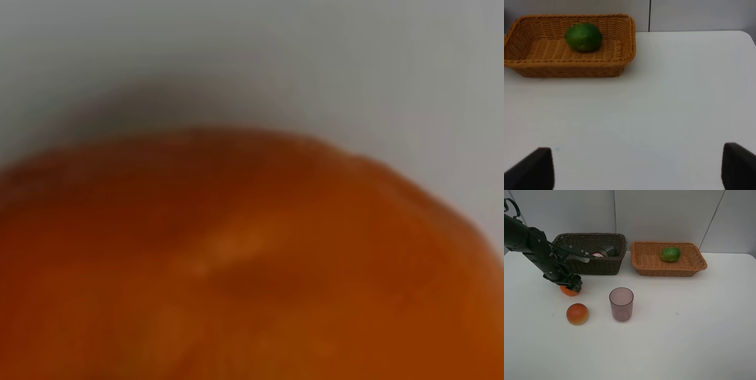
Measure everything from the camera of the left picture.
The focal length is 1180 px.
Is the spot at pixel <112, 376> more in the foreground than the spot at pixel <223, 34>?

Yes.

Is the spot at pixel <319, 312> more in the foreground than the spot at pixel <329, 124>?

Yes.

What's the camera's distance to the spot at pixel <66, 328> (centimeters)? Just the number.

8.9

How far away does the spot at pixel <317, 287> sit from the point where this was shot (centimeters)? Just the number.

9.3

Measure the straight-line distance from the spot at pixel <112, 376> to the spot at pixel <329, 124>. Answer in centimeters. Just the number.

6.7

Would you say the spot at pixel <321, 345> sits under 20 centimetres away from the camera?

Yes.

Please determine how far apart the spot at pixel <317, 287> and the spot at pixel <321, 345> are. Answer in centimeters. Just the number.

0.5

